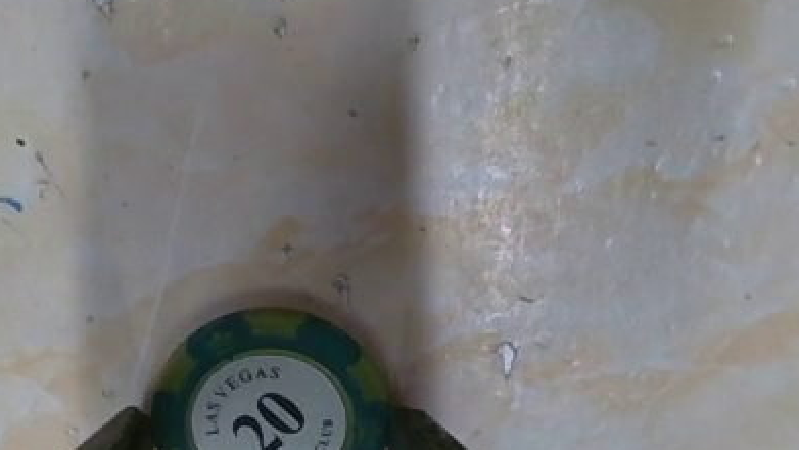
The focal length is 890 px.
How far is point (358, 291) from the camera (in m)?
0.142
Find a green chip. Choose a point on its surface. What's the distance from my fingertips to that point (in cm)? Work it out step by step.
Where the fingertips would meet: pixel (275, 424), depth: about 14.9 cm
Green chip: pixel (270, 393), depth: about 14.3 cm
Ahead = object depth - fingertip depth = 14.3 - 14.9 = -0.6 cm
Right of the fingertips: about -0.1 cm
Down from the fingertips: about -0.6 cm
Straight-line distance = sqrt(ahead^2 + right^2 + down^2) = sqrt((-0.6)^2 + (-0.1)^2 + (-0.6)^2) = 0.9 cm
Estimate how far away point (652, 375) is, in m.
0.148
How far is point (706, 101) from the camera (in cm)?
13.1
